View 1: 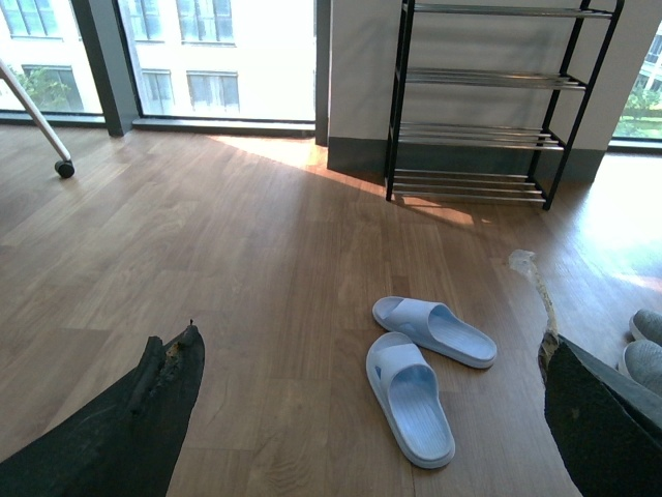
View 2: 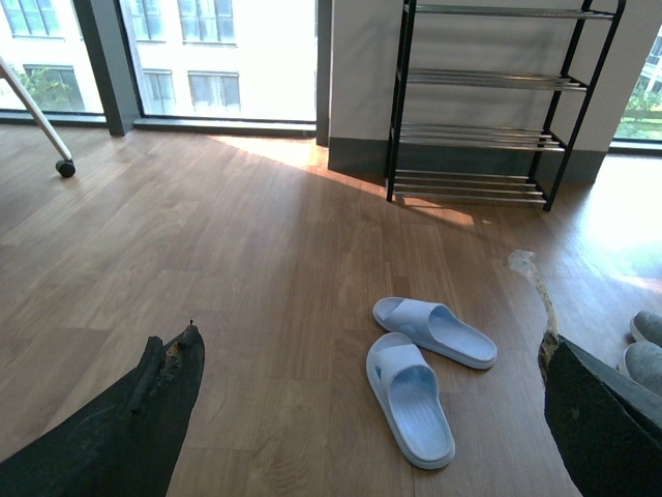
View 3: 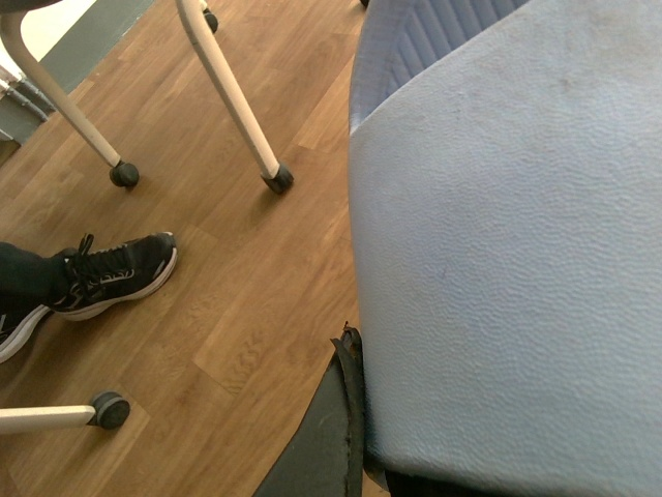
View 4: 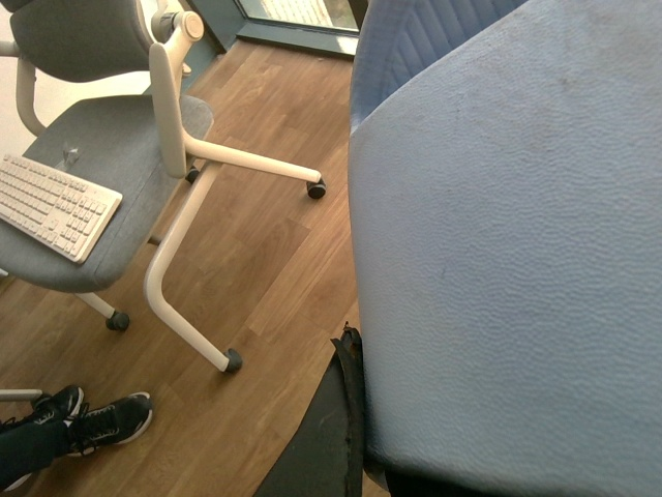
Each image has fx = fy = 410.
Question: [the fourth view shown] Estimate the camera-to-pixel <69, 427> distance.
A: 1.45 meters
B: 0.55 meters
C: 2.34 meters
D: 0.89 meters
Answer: D: 0.89 meters

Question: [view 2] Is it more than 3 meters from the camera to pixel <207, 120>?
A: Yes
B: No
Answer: B: No

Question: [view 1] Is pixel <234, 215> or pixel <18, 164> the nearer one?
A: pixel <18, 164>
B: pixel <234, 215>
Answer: B: pixel <234, 215>

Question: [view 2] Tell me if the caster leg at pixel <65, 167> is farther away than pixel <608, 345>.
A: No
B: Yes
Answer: B: Yes

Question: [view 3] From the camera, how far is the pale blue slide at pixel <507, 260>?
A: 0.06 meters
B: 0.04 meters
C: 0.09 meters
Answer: A: 0.06 meters

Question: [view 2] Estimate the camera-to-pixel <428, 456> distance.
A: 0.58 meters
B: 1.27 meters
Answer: A: 0.58 meters

